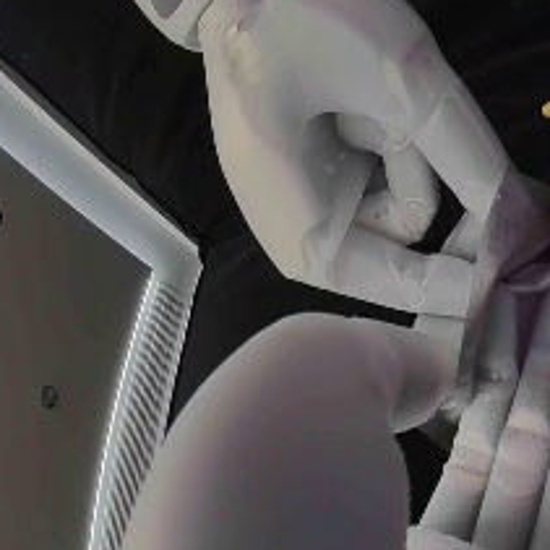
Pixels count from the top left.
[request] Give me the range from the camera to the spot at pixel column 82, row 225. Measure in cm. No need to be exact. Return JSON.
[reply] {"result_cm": 135}
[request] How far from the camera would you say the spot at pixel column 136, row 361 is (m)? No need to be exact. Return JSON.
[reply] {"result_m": 1.33}
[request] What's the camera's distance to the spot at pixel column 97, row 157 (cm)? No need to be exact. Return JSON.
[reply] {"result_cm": 146}
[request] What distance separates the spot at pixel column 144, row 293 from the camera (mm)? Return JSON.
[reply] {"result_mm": 1440}
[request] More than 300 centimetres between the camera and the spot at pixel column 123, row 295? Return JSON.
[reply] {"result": false}
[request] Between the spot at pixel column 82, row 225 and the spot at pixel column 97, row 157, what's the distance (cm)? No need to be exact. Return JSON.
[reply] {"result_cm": 25}
